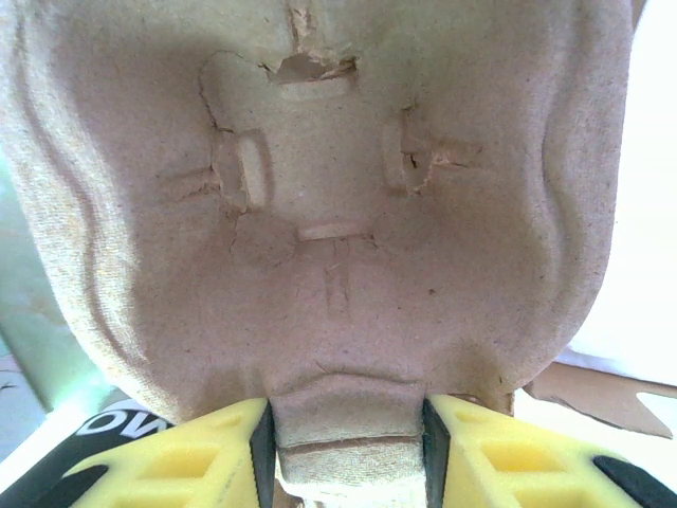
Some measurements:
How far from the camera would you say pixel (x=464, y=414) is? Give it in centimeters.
8 centimeters
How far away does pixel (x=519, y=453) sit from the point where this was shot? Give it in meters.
0.07 meters
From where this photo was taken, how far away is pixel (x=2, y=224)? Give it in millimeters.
184 millimeters
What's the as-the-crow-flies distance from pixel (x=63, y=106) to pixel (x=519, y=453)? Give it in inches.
4 inches
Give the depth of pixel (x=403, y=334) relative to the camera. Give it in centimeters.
9 centimeters
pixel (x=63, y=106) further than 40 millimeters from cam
Yes
